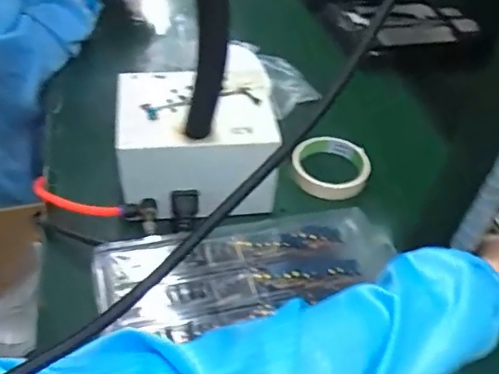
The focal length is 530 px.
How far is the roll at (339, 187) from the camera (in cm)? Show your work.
Edges: (292, 168), (371, 168)
Real size ≈ 9.4 cm
Size in pixels = 371 - 292 = 79 px
Distance from the camera = focal length · real size / size in pixels = 530 · 9.4 / 79 = 63.1 cm
